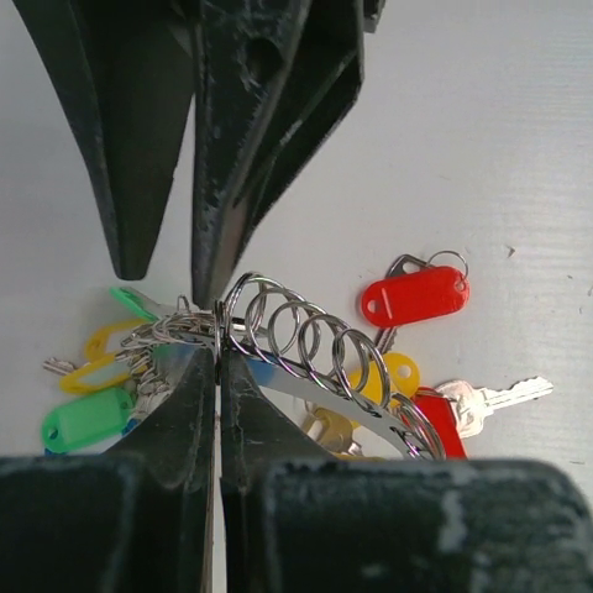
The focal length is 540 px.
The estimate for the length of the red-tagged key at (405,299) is 5.0 centimetres.
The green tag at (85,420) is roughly 2.2 centimetres across.
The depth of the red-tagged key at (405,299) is 24.4 centimetres.
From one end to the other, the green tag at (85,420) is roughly 4.8 centimetres.
